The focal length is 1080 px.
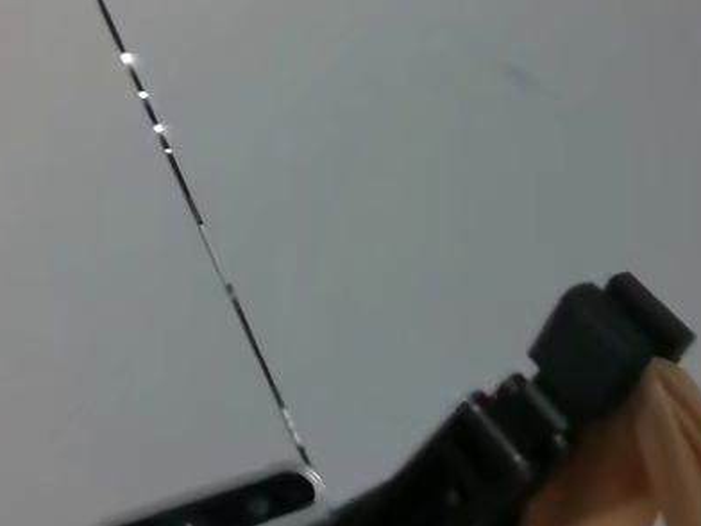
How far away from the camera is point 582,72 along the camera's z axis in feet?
2.50

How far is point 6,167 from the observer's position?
0.75m

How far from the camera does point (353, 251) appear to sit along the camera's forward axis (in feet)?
2.47

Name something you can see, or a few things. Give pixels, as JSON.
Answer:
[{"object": "cloth", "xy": [687, 519]}]

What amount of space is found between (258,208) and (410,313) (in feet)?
0.42

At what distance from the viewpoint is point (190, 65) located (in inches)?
29.71

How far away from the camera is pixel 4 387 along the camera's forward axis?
740 mm

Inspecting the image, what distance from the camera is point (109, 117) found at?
0.75 m

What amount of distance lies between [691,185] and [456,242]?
0.17m

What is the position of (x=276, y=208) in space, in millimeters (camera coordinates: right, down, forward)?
(-51, -38, 752)

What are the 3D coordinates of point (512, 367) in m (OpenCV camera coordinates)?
(0.112, 0.073, 0.751)

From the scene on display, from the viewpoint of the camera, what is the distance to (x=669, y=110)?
0.76 m

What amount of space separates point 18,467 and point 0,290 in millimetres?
118

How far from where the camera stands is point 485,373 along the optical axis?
0.75 meters

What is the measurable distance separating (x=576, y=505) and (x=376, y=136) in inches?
16.62
